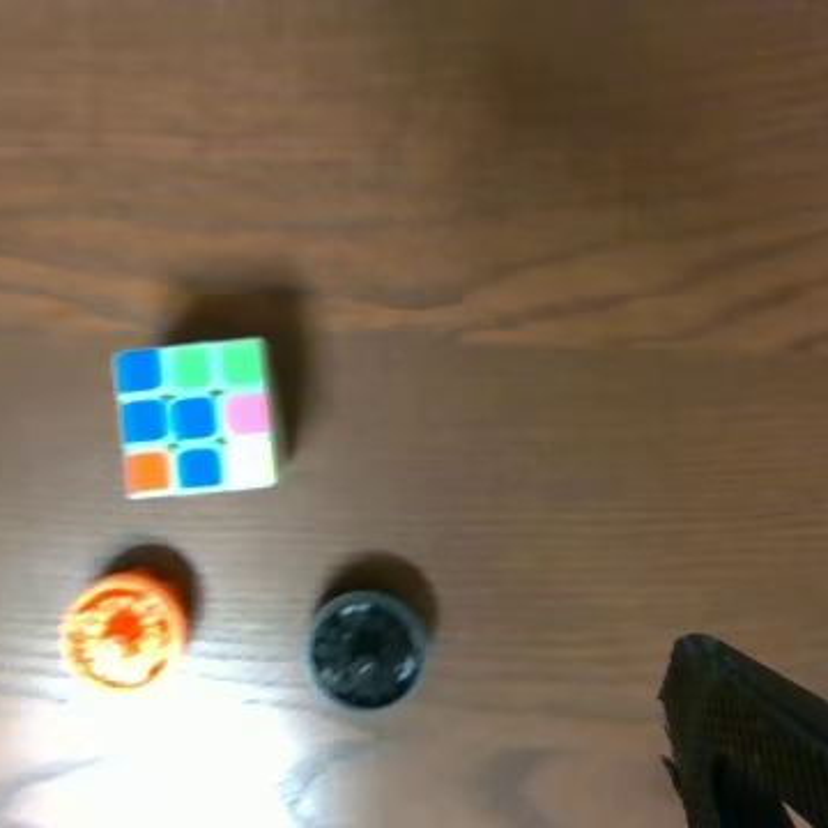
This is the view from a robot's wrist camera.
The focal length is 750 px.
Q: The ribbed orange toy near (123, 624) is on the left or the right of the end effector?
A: left
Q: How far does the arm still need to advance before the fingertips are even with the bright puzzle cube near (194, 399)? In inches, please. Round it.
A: 7 in
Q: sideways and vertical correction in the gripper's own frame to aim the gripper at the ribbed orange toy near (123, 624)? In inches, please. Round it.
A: left by 3 in, down by 6 in
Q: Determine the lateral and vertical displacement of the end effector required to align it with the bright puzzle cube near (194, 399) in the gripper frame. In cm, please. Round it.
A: left by 4 cm, down by 4 cm
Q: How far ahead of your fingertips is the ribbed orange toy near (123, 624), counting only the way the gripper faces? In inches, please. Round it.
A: 7 in
